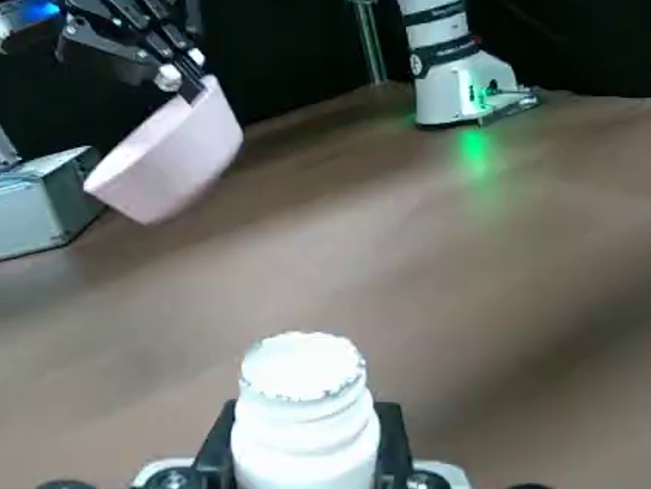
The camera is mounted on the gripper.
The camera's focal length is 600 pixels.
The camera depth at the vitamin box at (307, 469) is 12.3 cm.
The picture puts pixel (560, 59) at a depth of 106.3 cm.
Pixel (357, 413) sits 12.7 cm from the camera.
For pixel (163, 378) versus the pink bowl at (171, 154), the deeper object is pixel (163, 378).
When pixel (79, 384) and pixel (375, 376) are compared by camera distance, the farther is pixel (79, 384).
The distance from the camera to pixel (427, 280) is 57.9 cm.
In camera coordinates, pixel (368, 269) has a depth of 63.5 cm.
